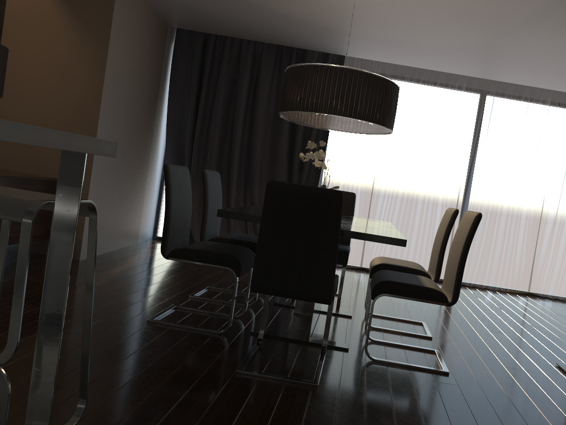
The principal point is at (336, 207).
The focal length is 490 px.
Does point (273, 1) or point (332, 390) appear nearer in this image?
point (332, 390)

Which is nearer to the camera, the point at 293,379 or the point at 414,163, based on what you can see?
the point at 293,379

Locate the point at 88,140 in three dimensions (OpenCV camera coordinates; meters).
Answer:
(-0.60, -0.16, 1.17)

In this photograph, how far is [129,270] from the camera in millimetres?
4194

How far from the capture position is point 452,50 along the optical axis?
479 cm

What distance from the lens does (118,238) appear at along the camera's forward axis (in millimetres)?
5029

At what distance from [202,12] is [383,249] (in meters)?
3.41

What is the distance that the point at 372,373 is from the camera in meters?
2.68

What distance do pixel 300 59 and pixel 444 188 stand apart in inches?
93.6

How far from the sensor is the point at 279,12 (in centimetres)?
449

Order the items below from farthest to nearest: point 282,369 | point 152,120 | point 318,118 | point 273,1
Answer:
point 152,120 > point 273,1 > point 318,118 > point 282,369

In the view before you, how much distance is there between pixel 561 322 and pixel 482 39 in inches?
113

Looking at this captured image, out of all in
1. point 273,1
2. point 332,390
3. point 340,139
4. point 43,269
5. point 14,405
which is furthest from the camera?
point 340,139

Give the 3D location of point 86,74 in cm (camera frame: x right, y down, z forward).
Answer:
(-217, -115, 423)

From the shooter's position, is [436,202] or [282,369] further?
[436,202]

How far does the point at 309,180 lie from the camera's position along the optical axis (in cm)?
598

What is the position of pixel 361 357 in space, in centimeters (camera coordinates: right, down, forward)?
(15, 89, 290)

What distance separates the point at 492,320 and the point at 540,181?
97.8 inches

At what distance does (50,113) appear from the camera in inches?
168

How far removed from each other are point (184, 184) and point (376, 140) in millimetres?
3374

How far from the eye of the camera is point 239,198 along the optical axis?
19.3 ft

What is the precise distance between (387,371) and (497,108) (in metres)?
4.39

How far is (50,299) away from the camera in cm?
129
